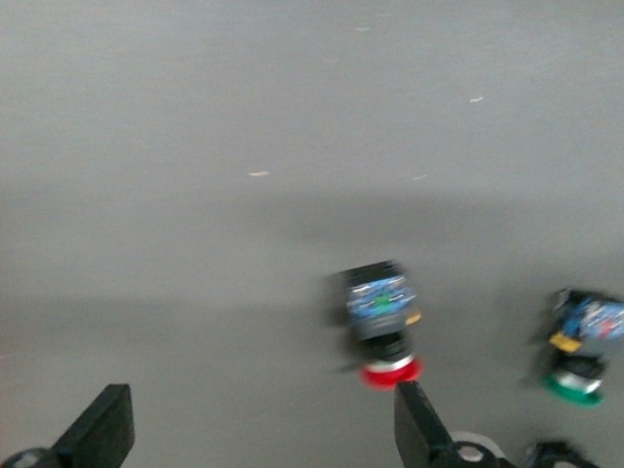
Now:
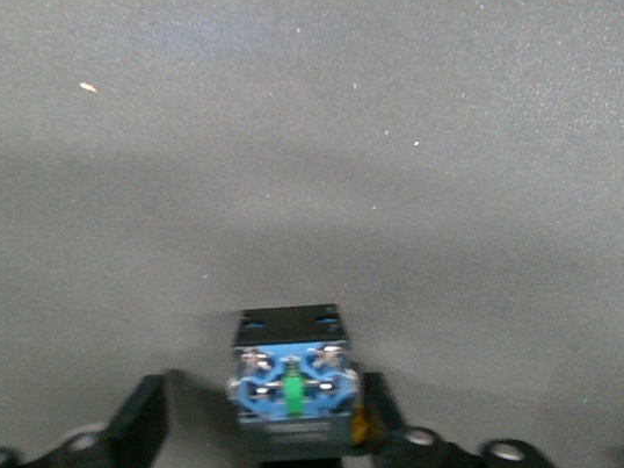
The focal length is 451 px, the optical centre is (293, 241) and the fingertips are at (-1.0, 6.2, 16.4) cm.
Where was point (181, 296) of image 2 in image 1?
[310, 269]
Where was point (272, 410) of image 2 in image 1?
[370, 313]
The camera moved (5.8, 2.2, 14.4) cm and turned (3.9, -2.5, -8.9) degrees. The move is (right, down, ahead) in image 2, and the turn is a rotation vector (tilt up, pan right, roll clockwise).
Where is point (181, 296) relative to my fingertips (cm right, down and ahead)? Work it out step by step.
In image 1: (310, 269)
Lens distortion: small
Without the rotation = (310, 269) rotated by (-3.9, 2.5, 8.9) degrees = (323, 304)
Parallax in x = 323 - 181 = 142 px
Pixels from centre = 323 - 293 = 30 px
Depth = (focal length · move right - pixels from centre · move ahead) / parallax = (451 · 5.8 - 30 · 14.4) / 142 = (2615.8 - 432) / 142 = 2183.8 / 142 = 15.4 cm
Right of the camera = (x - centre x) · depth / focal length = (181 - 293) · 15.4 / 451 = -3.8 cm
Down from the camera = (y - centre y) · depth / focal length = (296 - 241) · 15.4 / 451 = 1.9 cm
From the fingertips = (right, down, depth) - fingertips = (-3.8, 1.9, 15.4) - (-1.0, 6.2, 16.4) = (-2.8, -4.3, -1.0) cm
Would the fingertips close on that exact spot? no
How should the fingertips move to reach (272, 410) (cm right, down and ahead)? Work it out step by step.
In image 1: (370, 313)
Lens distortion: small
Without the rotation = (370, 313) rotated by (-3.9, 2.5, 8.9) degrees = (377, 358)
Parallax in x = 377 - 272 = 105 px
Pixels from centre = 377 - 293 = 84 px
Depth = (focal length · move right - pixels from centre · move ahead) / parallax = (451 · 5.8 - 84 · 14.4) / 105 = (2615.8 - 1209.6) / 105 = 1406.2 / 105 = 13.4 cm
Right of the camera = (x - centre x) · depth / focal length = (272 - 293) · 13.4 / 451 = -0.6 cm
Down from the camera = (y - centre y) · depth / focal length = (410 - 241) · 13.4 / 451 = 5.0 cm
From the fingertips = (right, down, depth) - fingertips = (-0.6, 5.0, 13.4) - (-1.0, 6.2, 16.4) = (0.4, -1.2, -3.0) cm
Would the fingertips close on that exact spot? maybe
